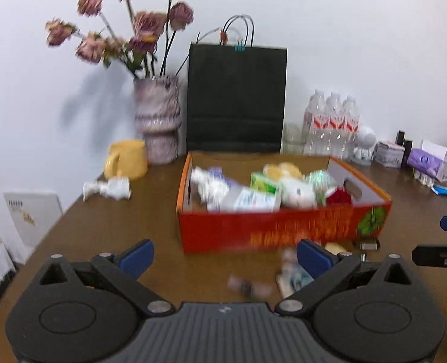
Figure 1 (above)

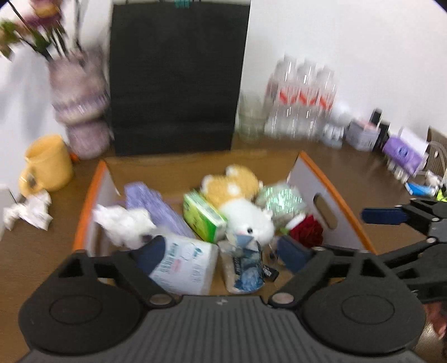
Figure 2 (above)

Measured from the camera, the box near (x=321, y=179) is 30.5 centimetres away.
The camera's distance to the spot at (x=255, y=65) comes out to 45.5 centimetres.
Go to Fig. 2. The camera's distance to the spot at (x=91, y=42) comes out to 32.3 centimetres.
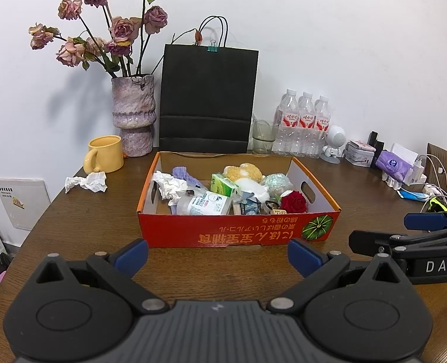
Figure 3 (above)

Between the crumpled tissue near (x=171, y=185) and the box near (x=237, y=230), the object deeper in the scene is the crumpled tissue.
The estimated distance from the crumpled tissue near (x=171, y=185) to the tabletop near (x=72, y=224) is 21.5 centimetres.
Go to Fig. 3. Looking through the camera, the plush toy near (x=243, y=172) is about 46.2 centimetres away.
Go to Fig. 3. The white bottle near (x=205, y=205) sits 36.8 centimetres from the camera.
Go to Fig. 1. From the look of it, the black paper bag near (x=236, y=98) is 55.4 centimetres from the camera.
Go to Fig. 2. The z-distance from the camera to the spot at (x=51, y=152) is 28.7 centimetres.
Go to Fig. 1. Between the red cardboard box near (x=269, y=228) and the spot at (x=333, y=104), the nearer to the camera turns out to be the red cardboard box near (x=269, y=228).
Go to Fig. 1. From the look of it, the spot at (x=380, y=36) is 55.9 centimetres from the camera.
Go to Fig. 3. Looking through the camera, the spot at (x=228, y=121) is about 60.2 centimetres away.
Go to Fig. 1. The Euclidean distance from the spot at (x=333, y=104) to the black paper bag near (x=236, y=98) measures 34.0 centimetres.
